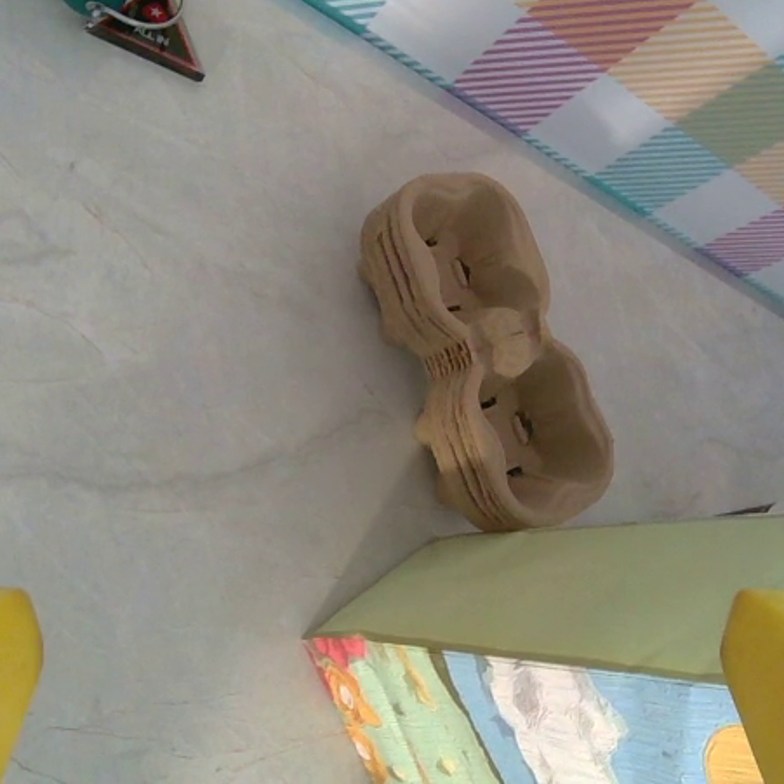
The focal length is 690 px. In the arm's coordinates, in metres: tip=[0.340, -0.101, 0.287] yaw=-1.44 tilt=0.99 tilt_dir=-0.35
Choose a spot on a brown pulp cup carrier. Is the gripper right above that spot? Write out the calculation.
Brown pulp cup carrier: at (515, 431)
Spot straight below the gripper: (31, 635)
Error right in the image ≈ 0.255 m
Error up in the image ≈ 0.121 m
Image right, in the arm's axes = (cos(yaw), sin(yaw)) = (cos(-1.44), sin(-1.44)) = (0.130, -0.991)
Image up, in the arm's axes = (-sin(yaw), cos(yaw)) = (0.991, 0.130)
Move = error right × image right + error up × image up = 0.255 × (0.130, -0.991) + 0.121 × (0.991, 0.130) = (0.153, -0.237) m
New position = tip + move = (0.340, -0.101) + (0.153, -0.237) = (0.493, -0.338) m
Length of the move = √(0.153² + (-0.237)²) = 0.282 m
Lined up (within 0.02 m)? 0.282 ≥ 0.02, so no
